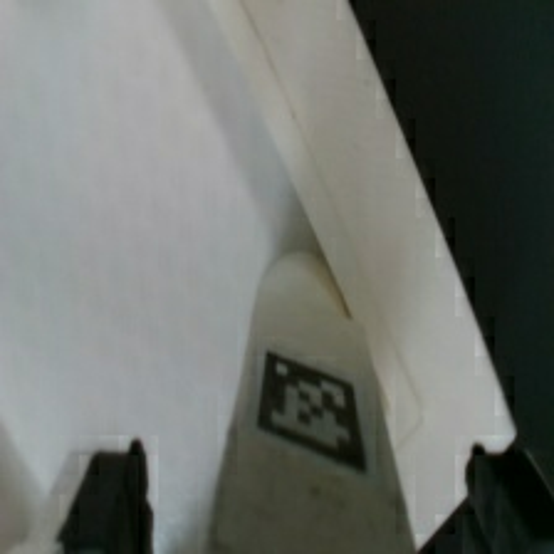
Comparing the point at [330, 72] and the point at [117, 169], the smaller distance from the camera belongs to the point at [330, 72].
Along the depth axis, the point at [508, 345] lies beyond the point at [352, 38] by 4.1 cm.
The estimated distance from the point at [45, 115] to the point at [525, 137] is 16.4 cm.
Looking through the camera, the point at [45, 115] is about 13.6 cm away.
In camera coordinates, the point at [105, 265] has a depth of 14.3 cm.
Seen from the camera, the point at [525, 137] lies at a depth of 13.2 cm.
